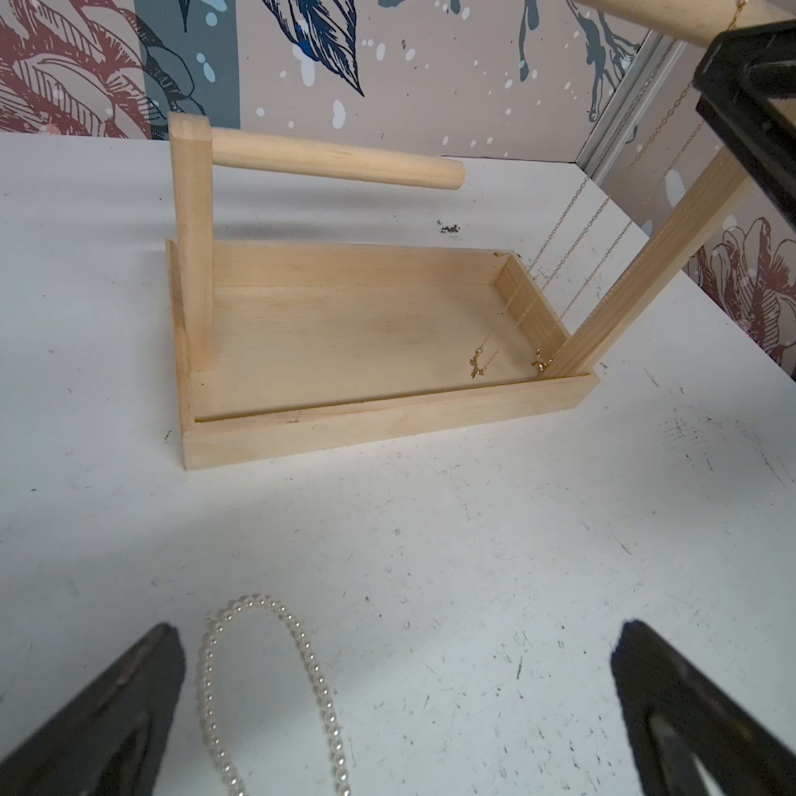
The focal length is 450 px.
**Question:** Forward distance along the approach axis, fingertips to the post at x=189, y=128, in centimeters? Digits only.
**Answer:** 14.9

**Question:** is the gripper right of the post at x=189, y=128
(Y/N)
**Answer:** Y

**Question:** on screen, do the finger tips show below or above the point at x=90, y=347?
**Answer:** below

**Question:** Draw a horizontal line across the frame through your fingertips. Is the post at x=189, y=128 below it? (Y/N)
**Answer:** N

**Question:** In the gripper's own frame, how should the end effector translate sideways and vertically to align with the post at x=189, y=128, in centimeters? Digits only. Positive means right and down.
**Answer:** -8.6, -9.5

